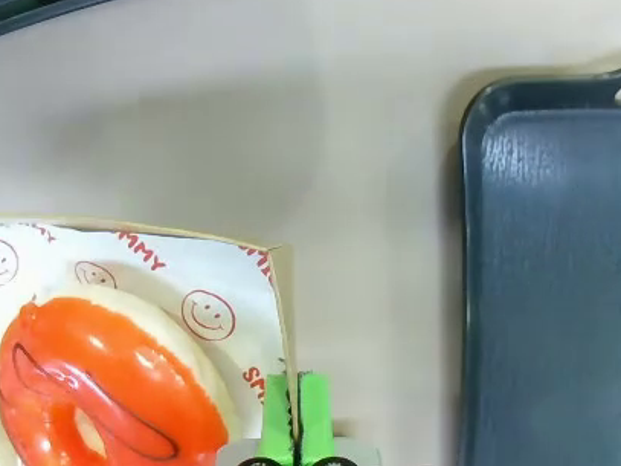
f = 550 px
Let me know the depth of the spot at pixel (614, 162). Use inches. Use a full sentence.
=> The camera sees the spot at pixel (614, 162) at a depth of 11.6 inches.
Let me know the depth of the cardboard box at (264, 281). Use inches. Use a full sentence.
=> The camera sees the cardboard box at (264, 281) at a depth of 5.7 inches.
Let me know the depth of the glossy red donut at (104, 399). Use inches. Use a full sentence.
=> The camera sees the glossy red donut at (104, 399) at a depth of 5.4 inches.
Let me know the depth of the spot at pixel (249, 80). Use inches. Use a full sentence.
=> The camera sees the spot at pixel (249, 80) at a depth of 11.0 inches.
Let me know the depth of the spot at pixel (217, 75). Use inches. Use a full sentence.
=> The camera sees the spot at pixel (217, 75) at a depth of 11.1 inches.
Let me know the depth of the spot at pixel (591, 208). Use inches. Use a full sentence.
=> The camera sees the spot at pixel (591, 208) at a depth of 11.9 inches.
